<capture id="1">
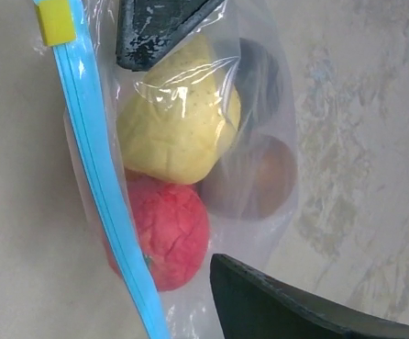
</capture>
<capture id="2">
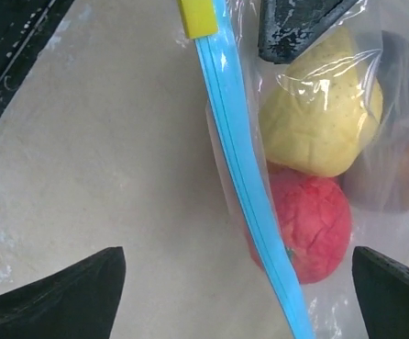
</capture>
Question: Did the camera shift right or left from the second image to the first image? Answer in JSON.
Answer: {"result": "right"}

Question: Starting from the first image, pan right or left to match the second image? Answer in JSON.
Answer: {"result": "left"}

